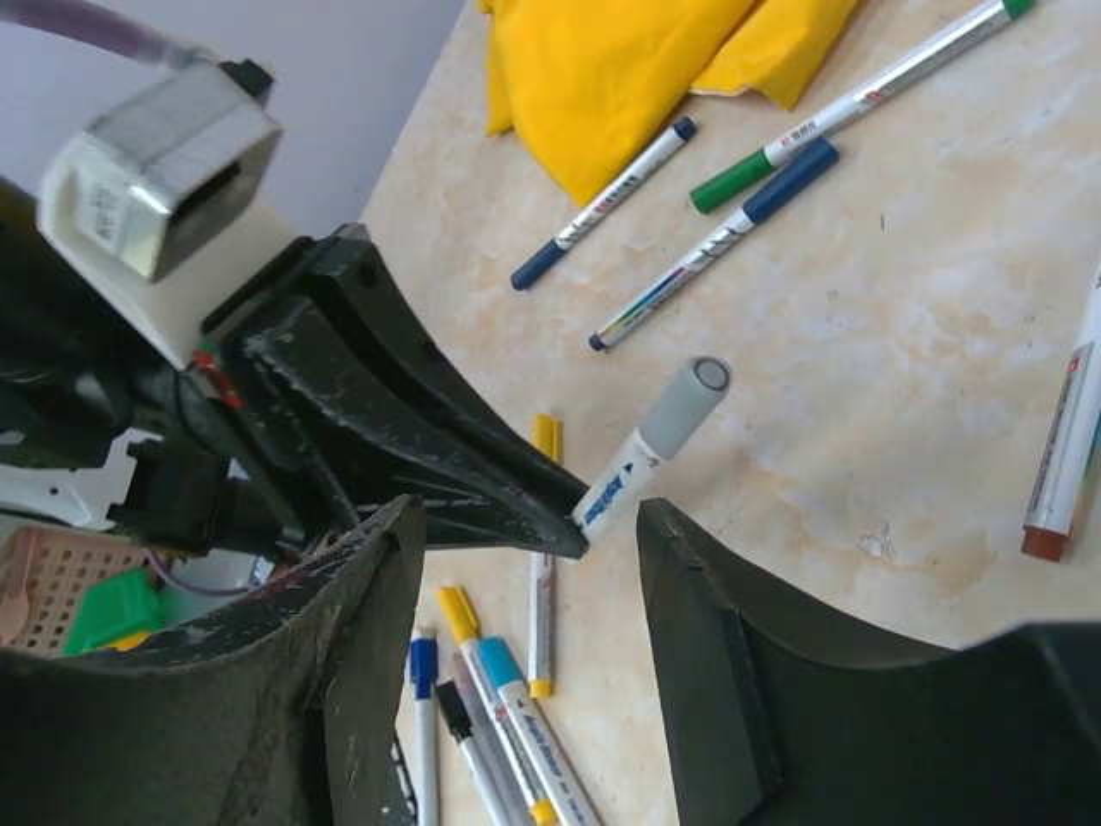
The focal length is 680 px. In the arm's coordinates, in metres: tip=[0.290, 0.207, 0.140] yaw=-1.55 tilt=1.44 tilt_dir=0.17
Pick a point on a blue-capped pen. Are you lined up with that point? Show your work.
Blue-capped pen: at (666, 145)
Where the gripper would land if lowered straight down: (821, 601)
Offset right in the picture ≈ -0.027 m
Offset up in the picture ≈ 0.236 m
Picture right, in the arm's axes = (cos(yaw), sin(yaw)) = (cos(-1.55), sin(-1.55)) = (0.021, -1.000)
Picture up, in the arm's axes = (-sin(yaw), cos(yaw)) = (1.000, 0.021)
Move = offset right · picture right + offset up · picture up = -0.027 · (0.021, -1.000) + 0.236 · (1.000, 0.021) = (0.235, 0.032) m
Goal = tip + move = (0.290, 0.207) + (0.235, 0.032) = (0.525, 0.239) m
Length of the move = √(0.235² + 0.032²) = 0.237 m
Lined up (within 0.02 m)? 0.237 ≥ 0.02, so no
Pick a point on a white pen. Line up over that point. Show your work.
White pen: at (568, 795)
Where the gripper would land if lowered straight down: (821, 601)
Offset right in the picture ≈ -0.120 m
Offset up in the picture ≈ -0.059 m
Picture right, in the arm's axes = (cos(yaw), sin(yaw)) = (cos(-1.55), sin(-1.55)) = (0.021, -1.000)
Picture up, in the arm's axes = (-sin(yaw), cos(yaw)) = (1.000, 0.021)
Move = offset right · picture right + offset up · picture up = -0.120 · (0.021, -1.000) + (-0.059) · (1.000, 0.021) = (-0.062, 0.119) m
Goal = tip + move = (0.290, 0.207) + (-0.062, 0.119) = (0.228, 0.326) m
Length of the move = √((-0.062)² + 0.119²) = 0.134 m
Lined up before moving (within 0.02 m)? 0.134 ≥ 0.02, so no
